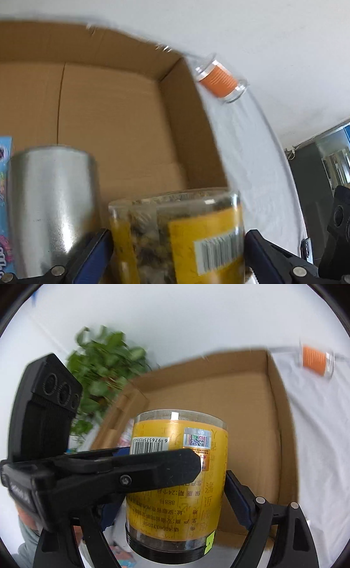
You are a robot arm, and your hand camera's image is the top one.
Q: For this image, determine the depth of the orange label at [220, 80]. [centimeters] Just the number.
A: 44.0
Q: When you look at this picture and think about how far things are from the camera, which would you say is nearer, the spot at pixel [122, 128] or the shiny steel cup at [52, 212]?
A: shiny steel cup at [52, 212]
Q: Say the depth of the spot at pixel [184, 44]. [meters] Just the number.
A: 0.494
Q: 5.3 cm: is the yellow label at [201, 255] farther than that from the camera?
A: Yes
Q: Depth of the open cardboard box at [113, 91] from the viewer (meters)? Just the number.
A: 0.277
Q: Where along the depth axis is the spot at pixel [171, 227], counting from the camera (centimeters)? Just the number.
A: 7.7
